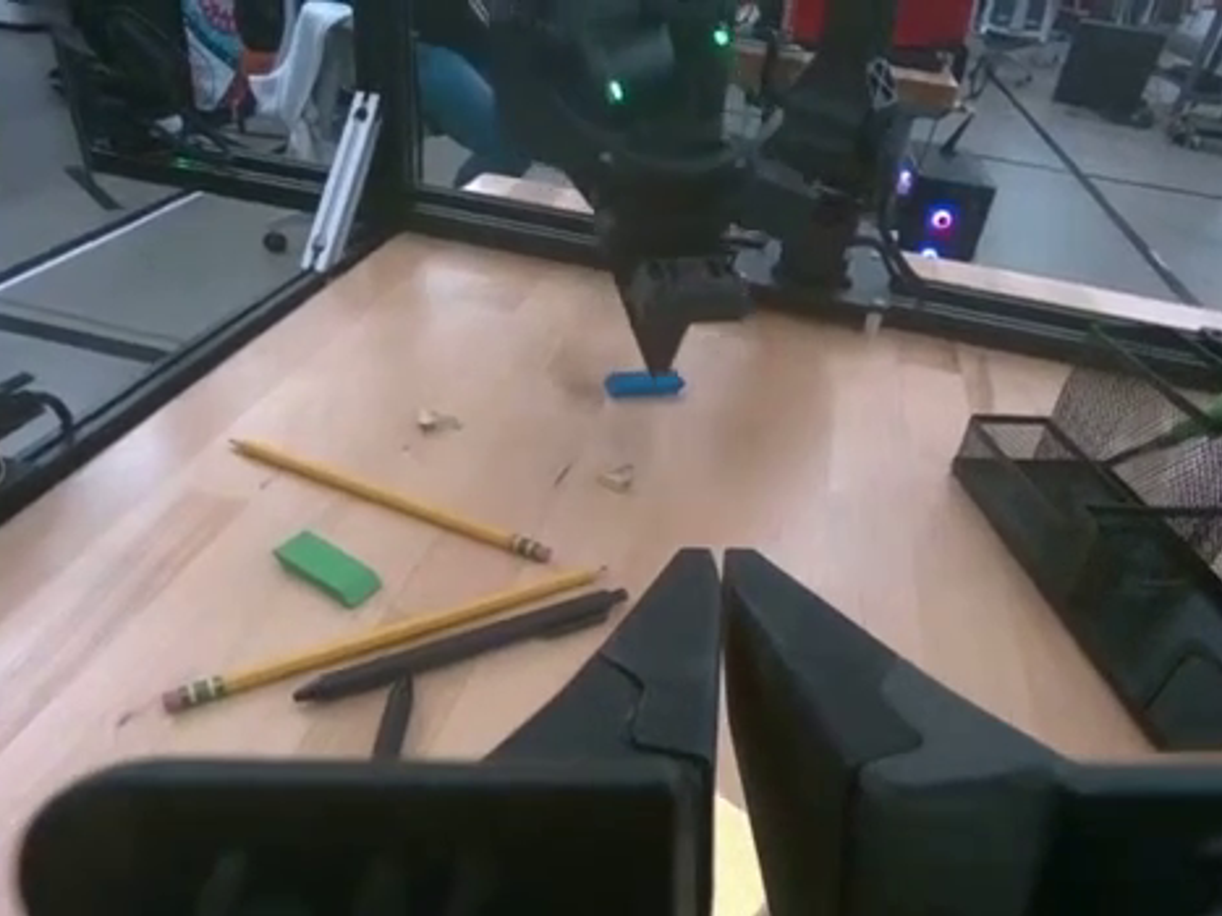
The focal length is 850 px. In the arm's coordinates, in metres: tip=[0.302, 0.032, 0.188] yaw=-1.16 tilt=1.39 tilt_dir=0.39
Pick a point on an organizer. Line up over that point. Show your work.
Organizer: pixel (1110, 550)
Going straight down, the gripper lands: below the picture
Gap right in the picture: about 0.241 m
Gap up in the picture: about 0.250 m
Picture right, in the arm's axes = (cos(yaw), sin(yaw)) = (cos(-1.16), sin(-1.16)) = (0.399, -0.917)
Picture up, in the arm's axes = (-sin(yaw), cos(yaw)) = (0.917, 0.399)
Move = gap right * picture right + gap up * picture up = 0.241 * (0.399, -0.917) + 0.250 * (0.917, 0.399) = (0.325, -0.121) m
Goal = tip + move = (0.302, 0.032) + (0.325, -0.121) = (0.627, -0.089) m
Length of the move = sqrt(0.325^2 + (-0.121)^2) = 0.347 m
Lined up already (within 0.02 m)? 0.347 >= 0.02, so no
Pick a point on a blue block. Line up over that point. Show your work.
Blue block: pixel (631, 383)
Going straight down, the gripper lands: below the picture
Gap right in the picture: about 0.006 m
Gap up in the picture: about 0.414 m
Picture right, in the arm's axes = (cos(yaw), sin(yaw)) = (cos(-1.16), sin(-1.16)) = (0.399, -0.917)
Picture up, in the arm's axes = (-sin(yaw), cos(yaw)) = (0.917, 0.399)
Move = gap right * picture right + gap up * picture up = 0.006 * (0.399, -0.917) + 0.414 * (0.917, 0.399) = (0.382, 0.160) m
Goal = tip + move = (0.302, 0.032) + (0.382, 0.160) = (0.684, 0.192) m
Length of the move = sqrt(0.382^2 + 0.160^2) = 0.414 m
Lined up already (within 0.02 m)? 0.414 >= 0.02, so no
